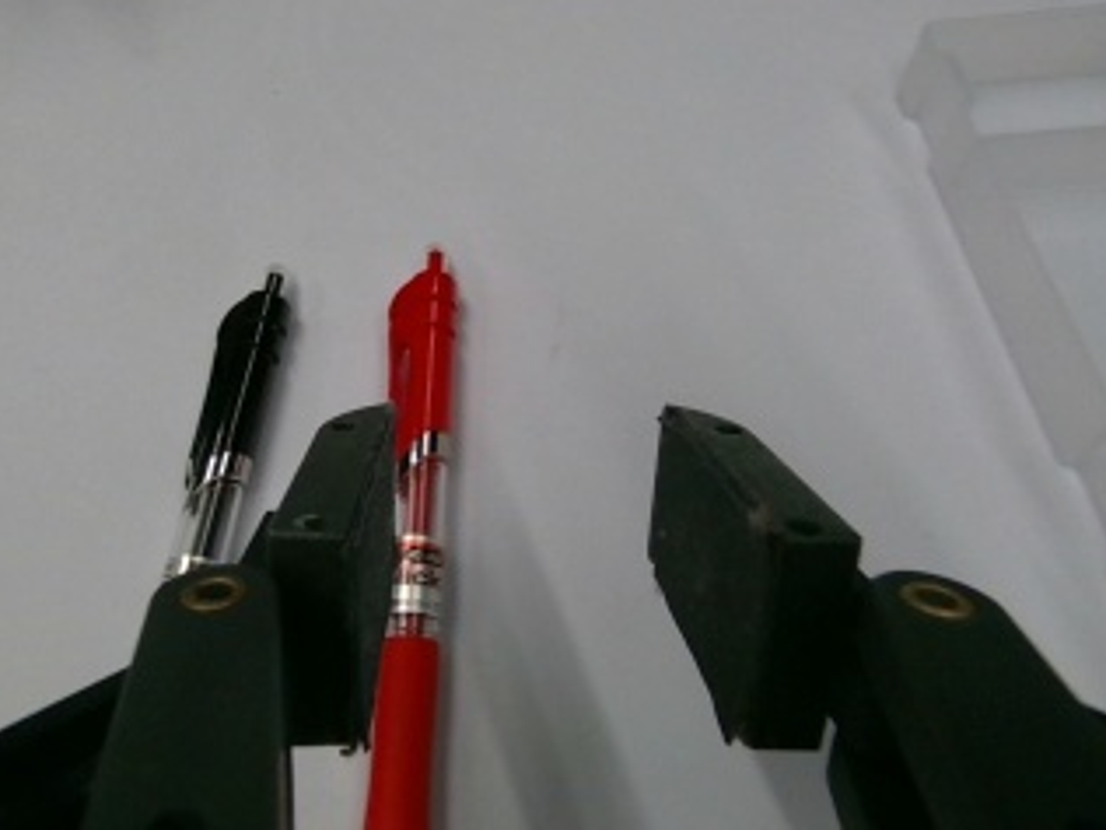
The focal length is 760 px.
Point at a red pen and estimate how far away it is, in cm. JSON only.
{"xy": [421, 309], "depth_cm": 17.9}
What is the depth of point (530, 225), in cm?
20.0
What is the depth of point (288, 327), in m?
0.19
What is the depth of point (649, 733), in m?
0.14
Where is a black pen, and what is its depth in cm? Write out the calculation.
Position in the image: (253, 327)
Edges: (201, 420), (258, 434)
Span in the image = √((258 − 201)² + (434 − 420)²) = 59 px
Actual span ≈ 1.3 cm
Distance from the camera = focal length × actual span ÷ span in the image = 760 × 1.3 ÷ 59 = 16.7 cm
